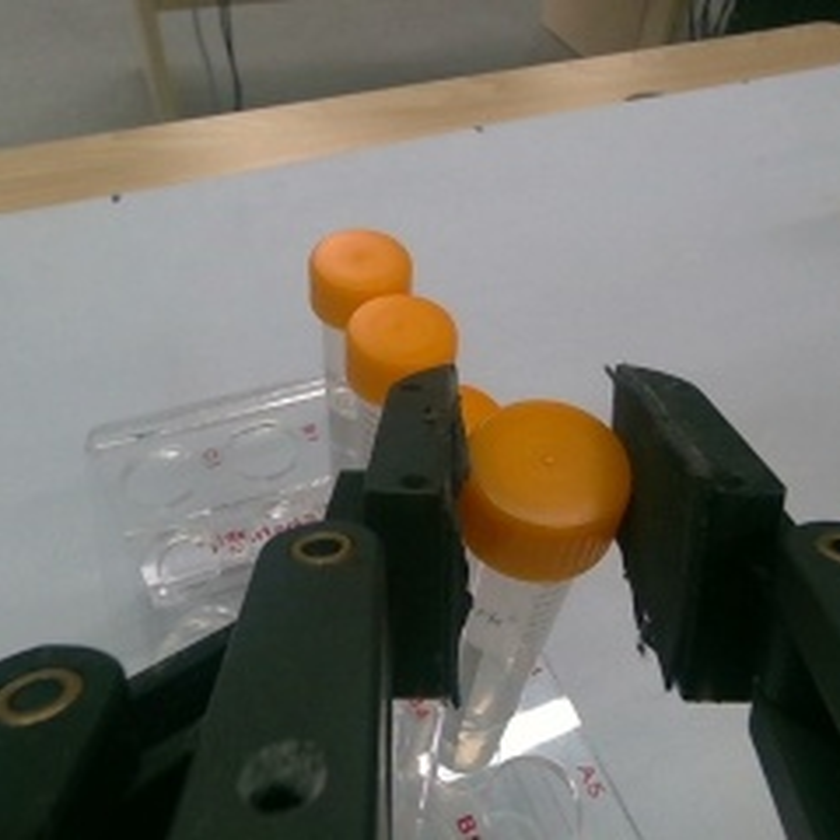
The width of the orange cap at pixel <544, 498> is 0.020 m.
In this image, the depth of the orange cap at pixel <544, 498> is roughly 0.092 m.
